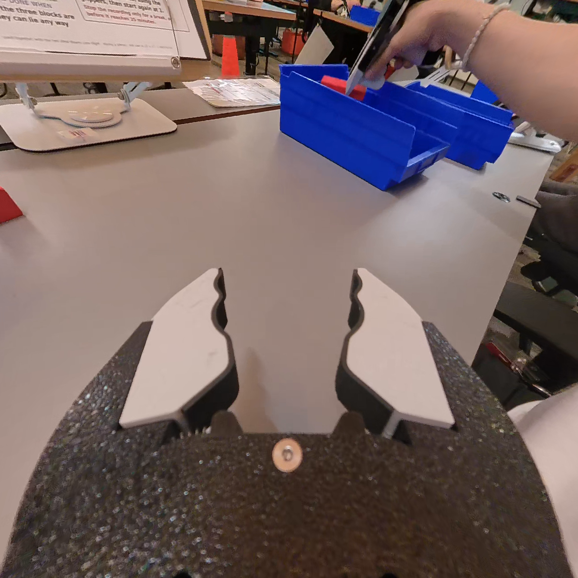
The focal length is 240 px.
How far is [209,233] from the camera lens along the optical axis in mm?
288

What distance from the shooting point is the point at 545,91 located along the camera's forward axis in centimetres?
29.4

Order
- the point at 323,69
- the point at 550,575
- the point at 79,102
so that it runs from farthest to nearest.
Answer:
1. the point at 323,69
2. the point at 79,102
3. the point at 550,575

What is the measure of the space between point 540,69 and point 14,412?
60.3 cm

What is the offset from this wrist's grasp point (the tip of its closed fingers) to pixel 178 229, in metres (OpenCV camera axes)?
(-0.128, -0.058, 0.140)

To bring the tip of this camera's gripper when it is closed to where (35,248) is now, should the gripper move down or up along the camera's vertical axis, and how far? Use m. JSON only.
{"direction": "up", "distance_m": 0.029}

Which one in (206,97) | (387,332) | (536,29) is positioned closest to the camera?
(387,332)

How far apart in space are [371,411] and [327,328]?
16.7 cm

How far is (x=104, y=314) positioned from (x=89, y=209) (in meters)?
0.152

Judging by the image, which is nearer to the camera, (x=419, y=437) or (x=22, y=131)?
(x=419, y=437)

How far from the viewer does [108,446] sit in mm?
54

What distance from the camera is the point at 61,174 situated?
0.310m

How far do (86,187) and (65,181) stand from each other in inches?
1.04

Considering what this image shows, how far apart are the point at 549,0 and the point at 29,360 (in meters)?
3.237

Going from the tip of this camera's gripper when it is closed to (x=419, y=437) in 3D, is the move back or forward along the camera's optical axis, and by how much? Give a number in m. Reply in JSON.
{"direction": "back", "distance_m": 0.088}

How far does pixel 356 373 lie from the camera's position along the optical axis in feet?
0.230

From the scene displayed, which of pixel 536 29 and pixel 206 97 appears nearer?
pixel 536 29

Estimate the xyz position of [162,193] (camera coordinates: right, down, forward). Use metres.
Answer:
(-0.167, -0.126, 0.320)

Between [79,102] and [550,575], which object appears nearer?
[550,575]

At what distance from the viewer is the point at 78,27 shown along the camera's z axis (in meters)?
0.273

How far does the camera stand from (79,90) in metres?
2.004

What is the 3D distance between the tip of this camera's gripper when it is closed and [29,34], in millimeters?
385

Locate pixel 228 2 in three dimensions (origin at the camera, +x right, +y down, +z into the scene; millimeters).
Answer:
(-359, -1685, 1428)

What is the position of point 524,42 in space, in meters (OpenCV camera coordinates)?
(0.287, -0.301, 0.296)

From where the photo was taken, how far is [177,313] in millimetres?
92

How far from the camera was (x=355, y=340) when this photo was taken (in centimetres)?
8.0

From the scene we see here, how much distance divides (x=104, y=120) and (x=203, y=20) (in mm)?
215
